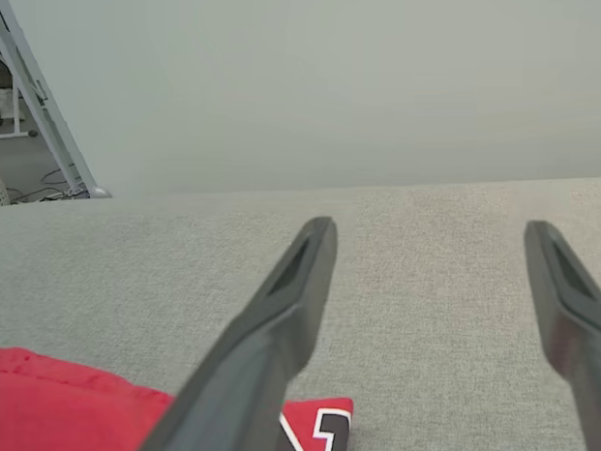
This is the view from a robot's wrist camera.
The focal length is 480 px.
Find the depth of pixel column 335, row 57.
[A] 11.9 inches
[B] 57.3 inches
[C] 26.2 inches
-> C
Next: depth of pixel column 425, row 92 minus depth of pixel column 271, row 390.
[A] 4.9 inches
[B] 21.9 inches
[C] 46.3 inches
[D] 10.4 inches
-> B
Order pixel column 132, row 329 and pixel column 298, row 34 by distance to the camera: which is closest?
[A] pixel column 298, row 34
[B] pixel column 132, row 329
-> B
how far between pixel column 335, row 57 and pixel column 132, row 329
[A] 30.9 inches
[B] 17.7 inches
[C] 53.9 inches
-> B
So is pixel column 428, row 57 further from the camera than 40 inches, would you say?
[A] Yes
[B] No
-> B
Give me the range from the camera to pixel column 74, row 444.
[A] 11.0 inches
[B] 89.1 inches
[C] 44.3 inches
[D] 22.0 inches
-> A
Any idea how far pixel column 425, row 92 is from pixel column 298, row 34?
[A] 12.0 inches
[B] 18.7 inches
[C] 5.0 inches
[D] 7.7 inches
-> D
